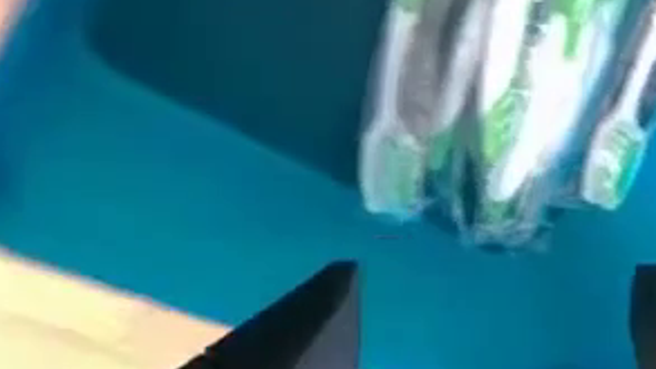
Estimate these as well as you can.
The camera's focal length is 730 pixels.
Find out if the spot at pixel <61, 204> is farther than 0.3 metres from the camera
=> Nope
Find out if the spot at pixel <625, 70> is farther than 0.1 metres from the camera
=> Yep
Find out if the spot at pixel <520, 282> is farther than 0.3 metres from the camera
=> Nope
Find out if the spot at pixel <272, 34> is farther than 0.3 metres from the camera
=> Nope
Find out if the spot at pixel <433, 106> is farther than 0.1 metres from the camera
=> Yep
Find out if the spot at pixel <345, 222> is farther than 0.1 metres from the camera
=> Yep
